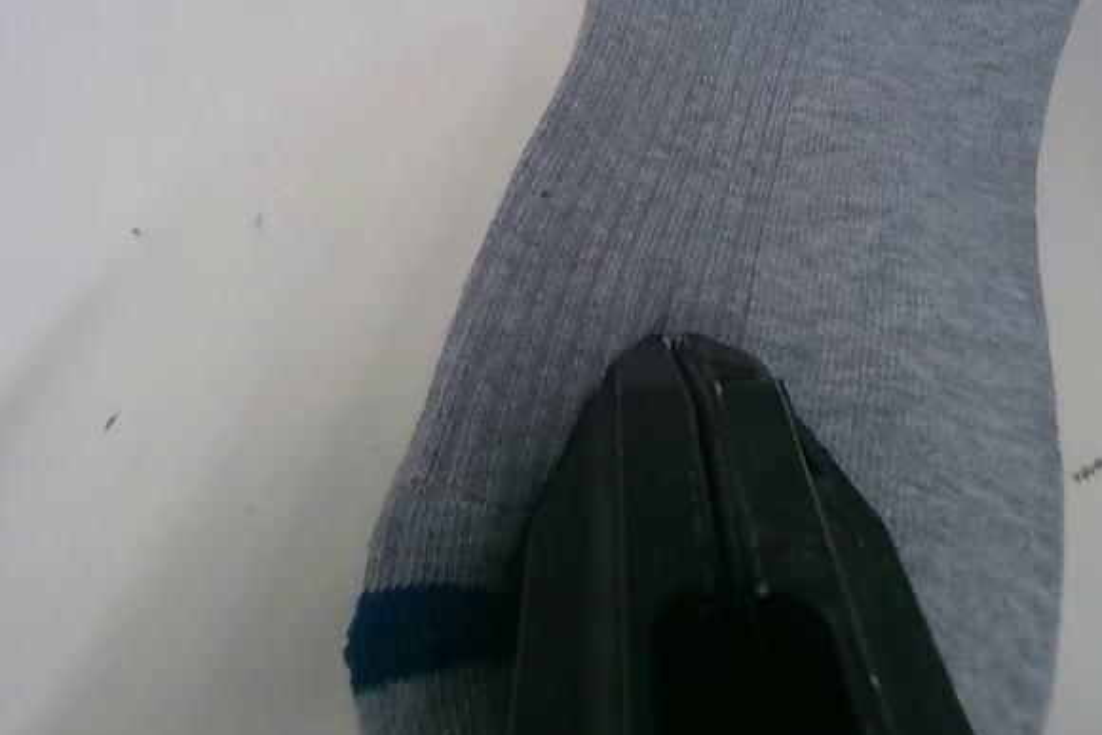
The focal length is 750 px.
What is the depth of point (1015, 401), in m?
0.092
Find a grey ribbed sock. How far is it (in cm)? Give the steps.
Pixel: (779, 164)
Endpoints: (474, 269), (1043, 310)
Apparent span = √((1043 − 474)² + (310 − 269)²) = 570 px
Actual span ≈ 7.6 cm
Depth = focal length × actual span ÷ apparent span = 750 × 7.6 ÷ 570 = 10.0 cm
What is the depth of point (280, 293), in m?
0.105
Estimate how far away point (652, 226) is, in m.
0.100
